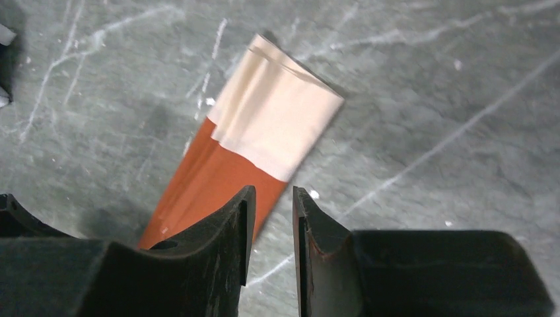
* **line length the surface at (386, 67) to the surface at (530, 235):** 14.8cm.
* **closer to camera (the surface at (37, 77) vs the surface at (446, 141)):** The surface at (446, 141).
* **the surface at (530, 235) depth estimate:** 18.9cm.
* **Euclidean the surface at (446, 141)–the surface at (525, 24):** 7.8cm.
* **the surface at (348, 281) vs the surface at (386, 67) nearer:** The surface at (348, 281).
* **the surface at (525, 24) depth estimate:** 16.3cm.
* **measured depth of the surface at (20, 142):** 31.7cm.
